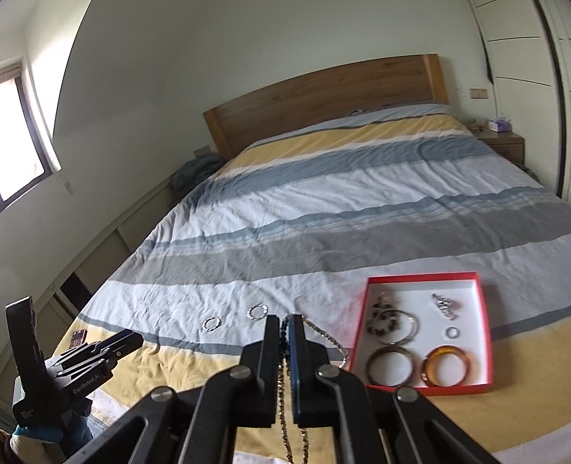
Question: Now find how far the spot at 327,106 is from the spot at 189,200. [metres] Round it.
Answer: 1.1m

Question: Any idea how far the spot at 251,48 is from the spot at 147,74 (metres)? Round it.
Answer: 1.0m

Question: Find a red box and give the pixel.
Answer: 484,334

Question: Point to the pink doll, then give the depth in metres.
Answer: not found

